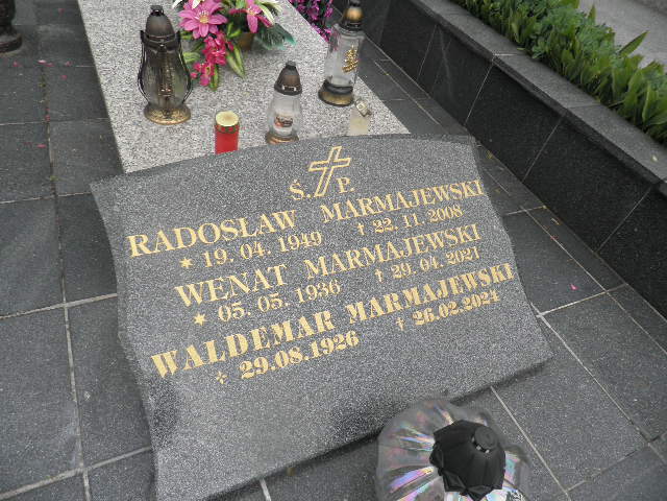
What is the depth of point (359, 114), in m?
1.359
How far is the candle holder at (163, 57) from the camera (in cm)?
122.3
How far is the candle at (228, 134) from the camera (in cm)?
118.8
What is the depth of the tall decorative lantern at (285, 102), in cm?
127.5
